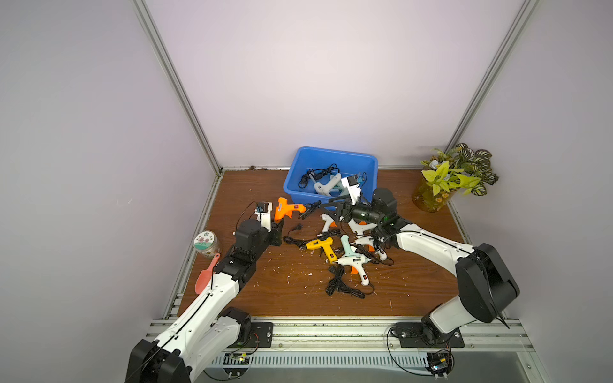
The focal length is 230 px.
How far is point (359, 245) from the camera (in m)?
0.935
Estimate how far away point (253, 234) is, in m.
0.607
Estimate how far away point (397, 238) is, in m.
0.628
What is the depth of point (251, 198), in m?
1.133
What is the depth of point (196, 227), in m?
1.084
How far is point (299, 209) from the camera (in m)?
0.775
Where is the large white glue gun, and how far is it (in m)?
(325, 189), 1.110 m
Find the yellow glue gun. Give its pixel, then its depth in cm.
(326, 243), 94.1 cm
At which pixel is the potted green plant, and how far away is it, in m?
(449, 173), 0.952 m
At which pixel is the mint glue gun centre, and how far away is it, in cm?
(348, 251), 91.3 cm
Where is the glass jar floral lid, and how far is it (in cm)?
(206, 242), 88.1 cm
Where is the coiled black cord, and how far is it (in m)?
(337, 270), 0.870 m
